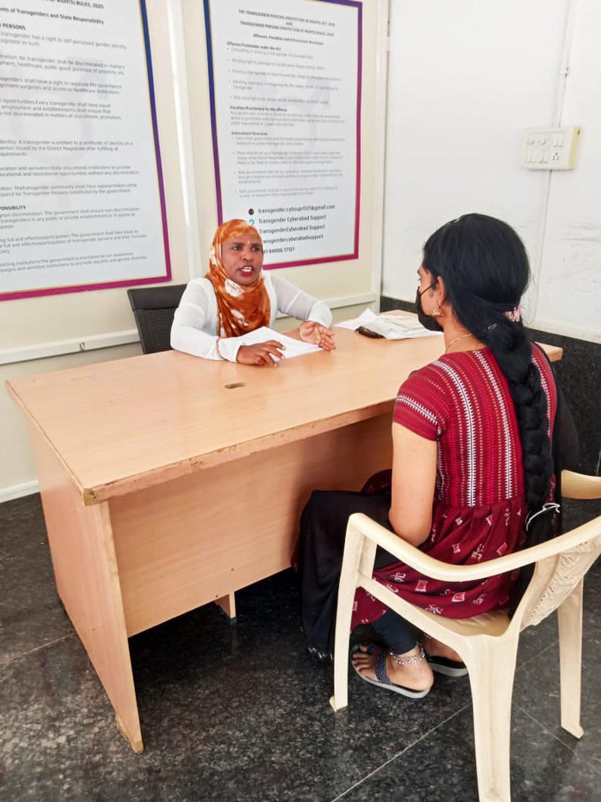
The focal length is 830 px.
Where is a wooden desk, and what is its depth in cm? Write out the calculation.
Position in the image: (196, 477)
Endpoints: (56, 569), (557, 349)
Size in pixels = √((557 − 56)² + (569 − 349)²) = 547 px
Real size ≈ 132.1 cm
Depth = focal length × real size ÷ size in pixels = 830 × 132.1 ÷ 547 = 200.4 cm
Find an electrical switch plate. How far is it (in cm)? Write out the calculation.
Position in the image: (550, 148)
Endpoints: (522, 154), (577, 143)
Size in pixels = √((577 − 522)² + (154 − 143)²) = 56 px
Real size ≈ 19.5 cm
Depth = focal length × real size ÷ size in pixels = 830 × 19.5 ÷ 56 = 289.0 cm
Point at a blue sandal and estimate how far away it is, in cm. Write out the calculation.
Position in the image: (384, 675)
Endpoints: (351, 649), (422, 697)
Size in pixels = √((422 − 351)² + (697 − 649)²) = 86 px
Real size ≈ 21.5 cm
Depth = focal length × real size ÷ size in pixels = 830 × 21.5 ÷ 86 = 207.5 cm
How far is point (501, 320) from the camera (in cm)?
170.4
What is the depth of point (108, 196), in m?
2.936
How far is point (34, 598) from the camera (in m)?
2.429
